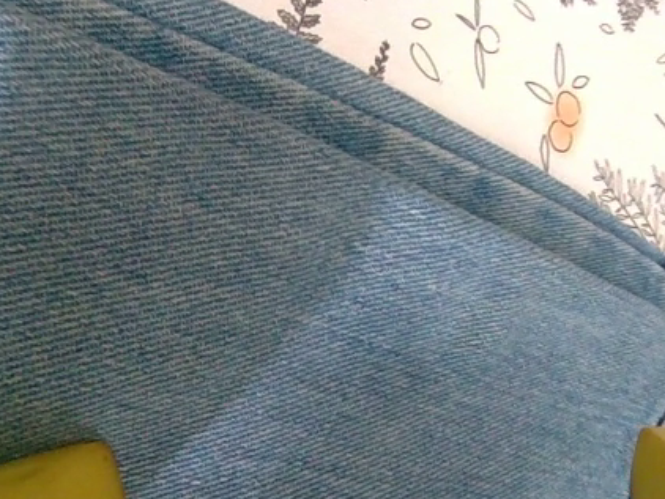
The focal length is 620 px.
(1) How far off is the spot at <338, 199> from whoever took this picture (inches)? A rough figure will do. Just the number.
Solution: 5
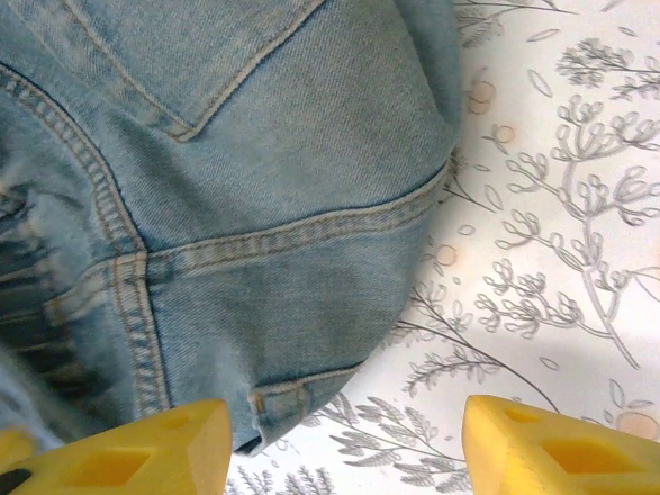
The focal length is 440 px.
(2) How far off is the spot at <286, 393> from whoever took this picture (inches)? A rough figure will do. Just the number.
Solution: 7
